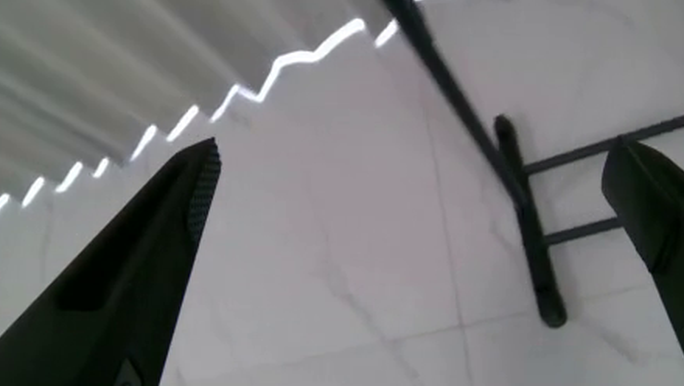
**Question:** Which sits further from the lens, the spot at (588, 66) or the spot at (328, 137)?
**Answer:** The spot at (328, 137).

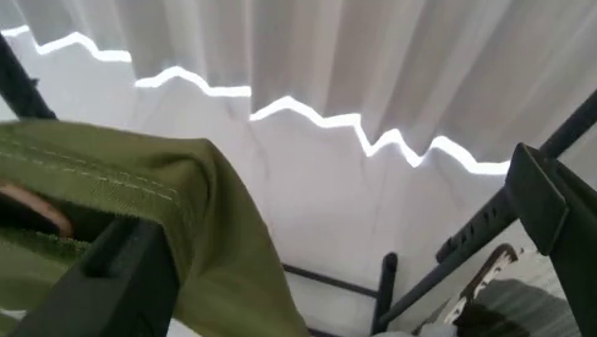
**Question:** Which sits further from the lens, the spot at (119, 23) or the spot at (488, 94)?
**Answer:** The spot at (119, 23).

